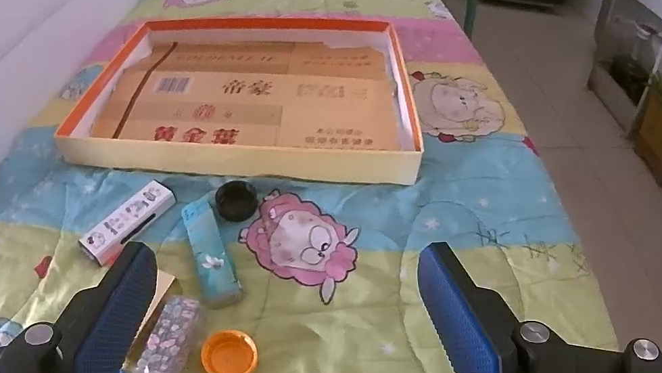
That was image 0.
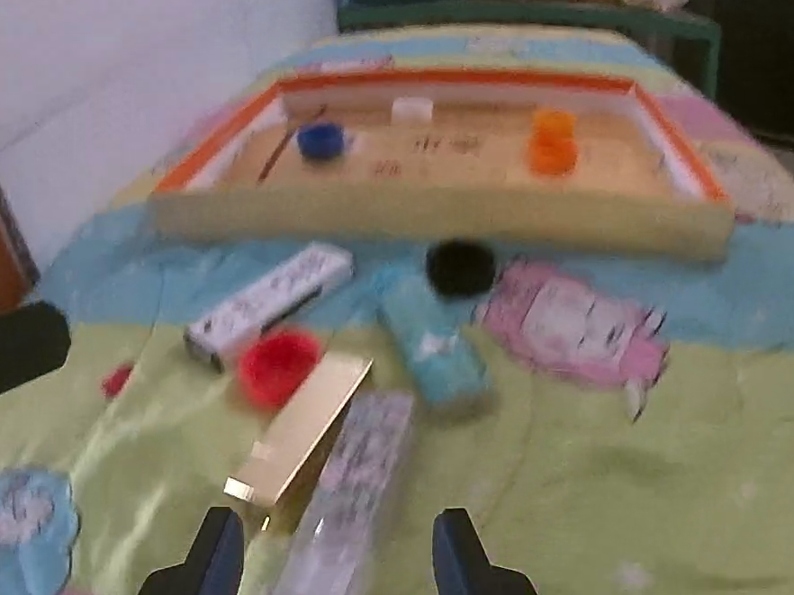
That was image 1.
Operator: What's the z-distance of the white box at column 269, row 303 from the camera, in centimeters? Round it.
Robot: 22
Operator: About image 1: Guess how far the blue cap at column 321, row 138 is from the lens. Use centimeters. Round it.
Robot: 34
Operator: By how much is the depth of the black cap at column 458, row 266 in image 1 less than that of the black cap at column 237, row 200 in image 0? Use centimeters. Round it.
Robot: 7
